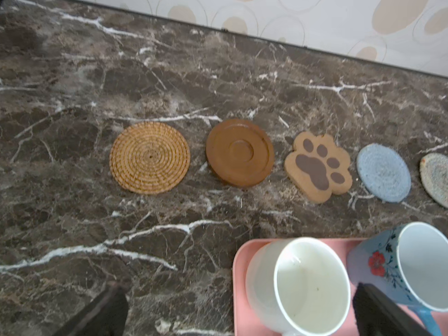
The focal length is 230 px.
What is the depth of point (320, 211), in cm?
35.8
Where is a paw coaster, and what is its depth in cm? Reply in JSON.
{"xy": [317, 162], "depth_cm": 38.5}
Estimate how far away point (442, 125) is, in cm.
51.7
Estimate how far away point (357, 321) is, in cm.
9.4
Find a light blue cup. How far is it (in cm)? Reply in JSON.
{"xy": [409, 261], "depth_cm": 27.9}
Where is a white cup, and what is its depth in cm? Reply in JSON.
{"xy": [297, 278], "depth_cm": 30.4}
